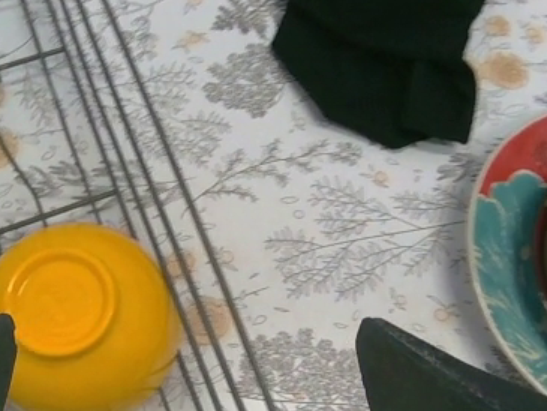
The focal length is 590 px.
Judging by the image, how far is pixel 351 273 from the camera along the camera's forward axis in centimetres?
37.3

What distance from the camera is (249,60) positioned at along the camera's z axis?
422 millimetres

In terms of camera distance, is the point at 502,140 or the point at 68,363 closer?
the point at 68,363

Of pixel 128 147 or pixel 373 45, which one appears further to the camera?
pixel 373 45

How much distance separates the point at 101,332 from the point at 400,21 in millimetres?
281

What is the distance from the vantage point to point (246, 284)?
14.15 inches

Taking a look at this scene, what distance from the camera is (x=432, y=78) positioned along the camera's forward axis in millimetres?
410

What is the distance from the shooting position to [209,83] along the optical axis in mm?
410

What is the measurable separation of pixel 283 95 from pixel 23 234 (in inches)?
7.76

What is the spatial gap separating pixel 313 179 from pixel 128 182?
0.121 m

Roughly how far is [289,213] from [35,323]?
18.1 centimetres

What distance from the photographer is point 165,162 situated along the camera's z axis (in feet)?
1.252

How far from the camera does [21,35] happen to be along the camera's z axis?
40.1 cm

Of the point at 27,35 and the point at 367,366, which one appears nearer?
the point at 367,366

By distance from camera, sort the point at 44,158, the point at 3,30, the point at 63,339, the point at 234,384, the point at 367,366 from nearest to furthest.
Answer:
the point at 367,366
the point at 63,339
the point at 234,384
the point at 44,158
the point at 3,30

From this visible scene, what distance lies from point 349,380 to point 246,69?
218 mm

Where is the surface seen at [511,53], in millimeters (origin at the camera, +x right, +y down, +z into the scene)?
(169, -108, 459)

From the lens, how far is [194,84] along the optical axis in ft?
1.336

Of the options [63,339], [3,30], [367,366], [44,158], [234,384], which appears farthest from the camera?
[3,30]

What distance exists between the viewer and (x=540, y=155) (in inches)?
15.94

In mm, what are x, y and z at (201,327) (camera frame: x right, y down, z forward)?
(-43, 73, 344)

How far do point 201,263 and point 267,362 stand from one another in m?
0.072

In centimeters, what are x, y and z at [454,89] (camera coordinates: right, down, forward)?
(11.7, -7.5, 41.2)
